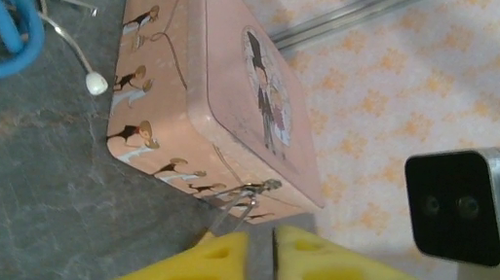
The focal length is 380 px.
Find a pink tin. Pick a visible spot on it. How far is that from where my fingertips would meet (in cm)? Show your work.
Where the fingertips would meet: pixel (266, 247), depth: about 9.4 cm
Pink tin: pixel (217, 76), depth: about 26.8 cm
Ahead = object depth - fingertip depth = 26.8 - 9.4 = 17.4 cm
Right of the fingertips: about -3.1 cm
Down from the fingertips: about -5.5 cm
Total distance = sqrt(ahead^2 + right^2 + down^2) = sqrt(17.4^2 + (-3.1)^2 + (-5.5)^2) = 18.5 cm
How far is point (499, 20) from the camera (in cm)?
70.4
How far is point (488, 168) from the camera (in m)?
0.133
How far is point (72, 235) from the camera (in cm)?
22.1
